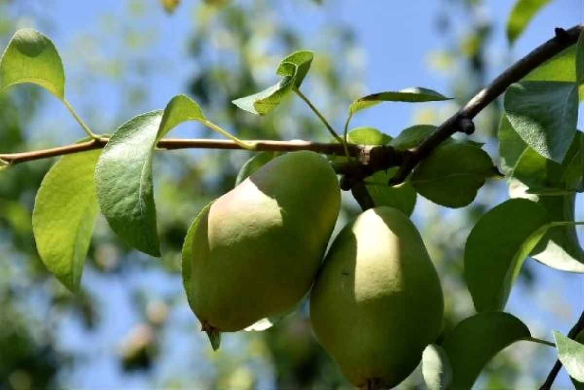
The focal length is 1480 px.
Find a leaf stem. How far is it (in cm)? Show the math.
Pixel: (319, 116)
Endpoints: (295, 87), (343, 144)
Size in pixels = √((343 − 295)² + (144 − 87)²) = 75 px
Actual size ≈ 3.3 cm
Distance = focal length × actual size ÷ size in pixels = 1480 × 3.3 ÷ 75 = 65.1 cm
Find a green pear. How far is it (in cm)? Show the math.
Pixel: (262, 242)
Endpoints: (200, 321), (324, 160)
Size in pixels = √((324 − 200)² + (321 − 160)²) = 203 px
Actual size ≈ 7.9 cm
Distance = focal length × actual size ÷ size in pixels = 1480 × 7.9 ÷ 203 = 57.6 cm
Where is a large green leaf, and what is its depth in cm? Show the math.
Pixel: (130, 182)
Endpoints: (130, 244), (131, 119)
Size in pixels = √((131 − 130)² + (244 − 119)²) = 125 px
Actual size ≈ 4.9 cm
Distance = focal length × actual size ÷ size in pixels = 1480 × 4.9 ÷ 125 = 58.0 cm
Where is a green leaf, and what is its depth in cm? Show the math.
Pixel: (189, 269)
Endpoints: (198, 212), (213, 349)
Size in pixels = √((213 − 198)² + (349 − 212)²) = 138 px
Actual size ≈ 5.8 cm
Distance = focal length × actual size ÷ size in pixels = 1480 × 5.8 ÷ 138 = 62.2 cm
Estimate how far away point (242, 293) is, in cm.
56.3
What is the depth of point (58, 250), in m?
0.673
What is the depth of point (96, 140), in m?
0.655
